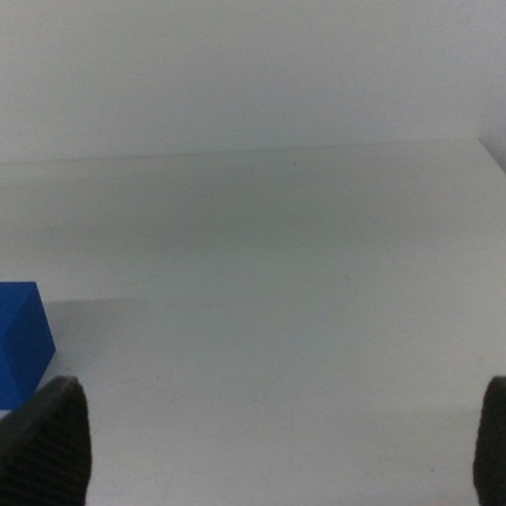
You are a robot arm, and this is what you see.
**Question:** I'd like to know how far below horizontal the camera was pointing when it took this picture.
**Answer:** 31°.

